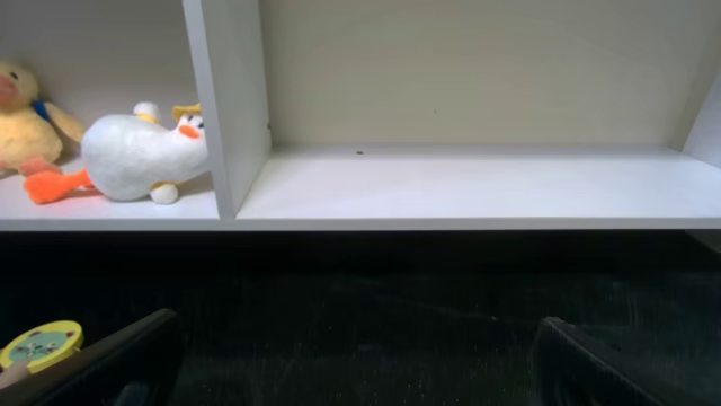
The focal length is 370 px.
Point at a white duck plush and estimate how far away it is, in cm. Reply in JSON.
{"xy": [143, 157], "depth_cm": 31.4}
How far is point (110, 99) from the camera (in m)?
0.433
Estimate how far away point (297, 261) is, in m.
0.412
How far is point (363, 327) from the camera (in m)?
0.323
